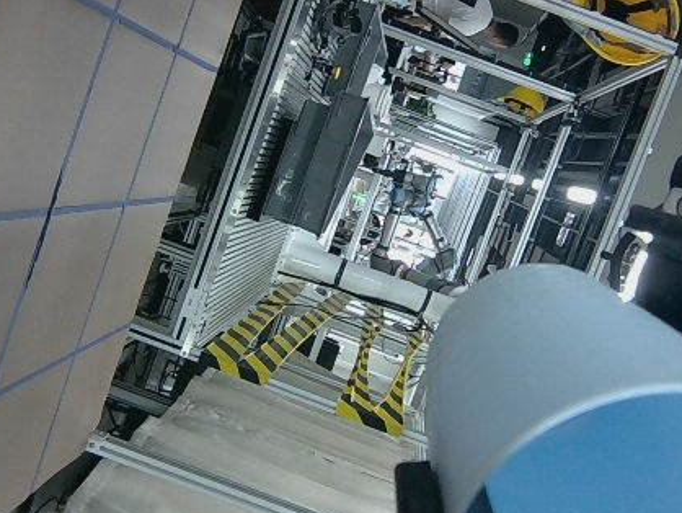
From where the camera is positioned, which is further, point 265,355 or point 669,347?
point 265,355

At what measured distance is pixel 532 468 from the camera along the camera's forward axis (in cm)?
19.7

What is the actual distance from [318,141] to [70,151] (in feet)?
4.20

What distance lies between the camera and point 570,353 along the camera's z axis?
0.458 feet

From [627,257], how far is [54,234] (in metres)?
0.81

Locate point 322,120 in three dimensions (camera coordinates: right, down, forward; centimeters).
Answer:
(-5.3, -38.5, 213.3)

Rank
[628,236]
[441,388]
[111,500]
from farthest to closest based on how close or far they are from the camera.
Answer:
[111,500] → [628,236] → [441,388]

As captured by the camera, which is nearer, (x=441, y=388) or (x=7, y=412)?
(x=441, y=388)

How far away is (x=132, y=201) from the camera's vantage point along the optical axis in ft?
3.82

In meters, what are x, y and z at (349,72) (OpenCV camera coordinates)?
(0.027, -0.550, 2.256)

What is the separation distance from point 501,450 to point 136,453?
1.45 meters

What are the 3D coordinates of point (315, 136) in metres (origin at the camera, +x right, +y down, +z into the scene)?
(-0.071, -0.339, 2.134)

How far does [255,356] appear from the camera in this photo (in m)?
2.18

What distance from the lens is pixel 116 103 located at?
3.184ft

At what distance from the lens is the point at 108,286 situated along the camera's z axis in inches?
47.32

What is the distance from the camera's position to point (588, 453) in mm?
195

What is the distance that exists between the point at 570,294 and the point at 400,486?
60mm

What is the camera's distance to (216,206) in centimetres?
192.7

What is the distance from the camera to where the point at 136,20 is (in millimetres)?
929

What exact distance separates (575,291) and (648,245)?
0.10m

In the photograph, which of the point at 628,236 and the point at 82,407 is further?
the point at 82,407

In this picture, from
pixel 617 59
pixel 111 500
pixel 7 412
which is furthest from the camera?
pixel 111 500

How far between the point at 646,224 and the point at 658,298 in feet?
0.13
